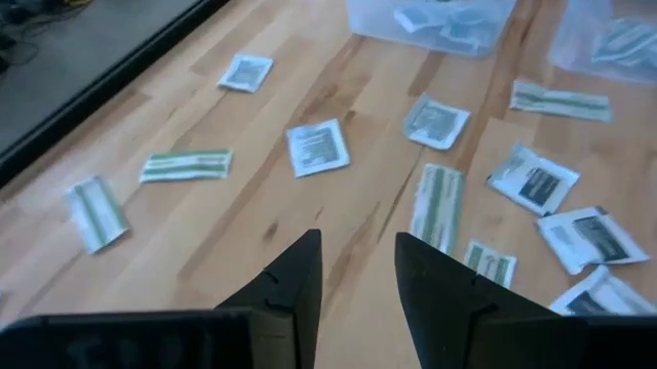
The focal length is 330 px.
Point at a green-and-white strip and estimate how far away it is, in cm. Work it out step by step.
Position in the image: (99, 218)
Opposite edges: (76, 222), (117, 204)
Span in pixels = sqrt((117 - 76)^2 + (222 - 204)^2) = 45 px
Actual span: about 3.8 cm
Distance from the camera = focal length * actual span / span in pixels = 330 * 3.8 / 45 = 27.9 cm
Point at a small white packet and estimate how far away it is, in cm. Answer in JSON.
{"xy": [530, 178], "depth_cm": 28.0}
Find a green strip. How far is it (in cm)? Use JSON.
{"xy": [434, 201], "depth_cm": 27.7}
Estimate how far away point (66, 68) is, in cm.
196.9
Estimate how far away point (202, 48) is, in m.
0.434
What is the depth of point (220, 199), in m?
0.300
